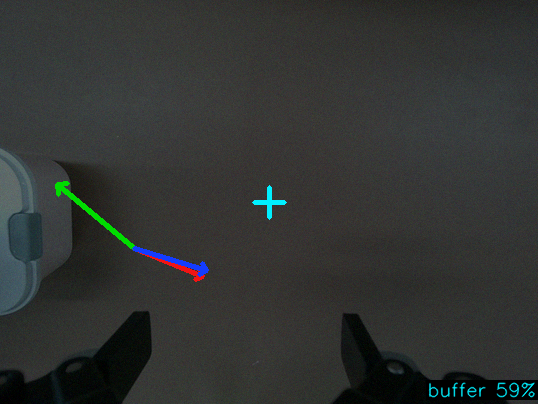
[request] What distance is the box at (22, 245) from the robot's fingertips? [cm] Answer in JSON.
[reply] {"value_cm": 41.8}
